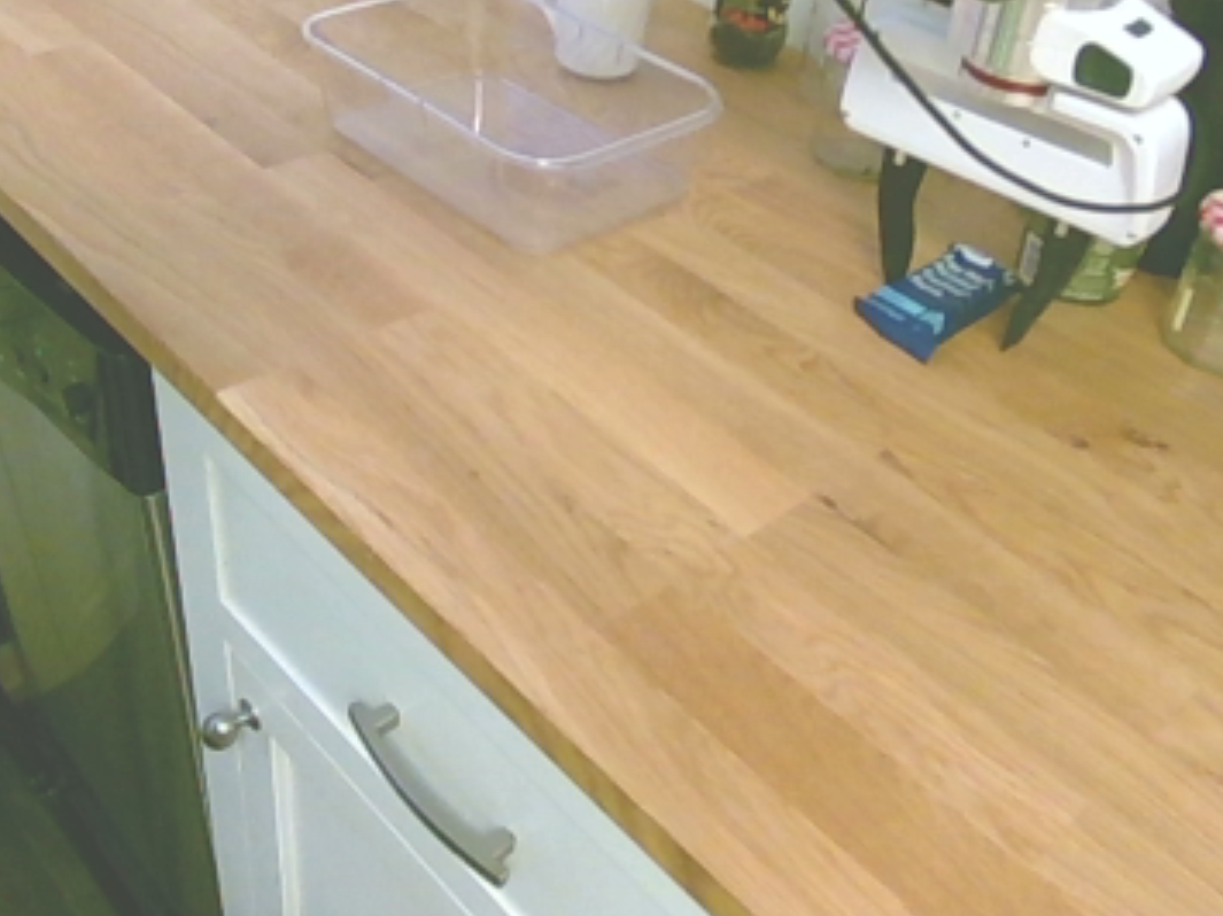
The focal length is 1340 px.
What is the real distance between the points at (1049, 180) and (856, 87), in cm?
13.1
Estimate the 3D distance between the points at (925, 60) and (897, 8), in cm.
3.9
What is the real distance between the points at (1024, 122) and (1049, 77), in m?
0.045
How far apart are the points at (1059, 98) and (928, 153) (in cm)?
9.6
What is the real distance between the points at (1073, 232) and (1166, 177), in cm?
6.1
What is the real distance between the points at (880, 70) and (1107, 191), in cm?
15.0
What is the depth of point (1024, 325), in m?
0.782
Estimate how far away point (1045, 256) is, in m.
0.754
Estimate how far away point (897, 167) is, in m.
0.801
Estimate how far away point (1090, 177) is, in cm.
70.8
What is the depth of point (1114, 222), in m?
0.708
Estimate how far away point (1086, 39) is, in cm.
66.5
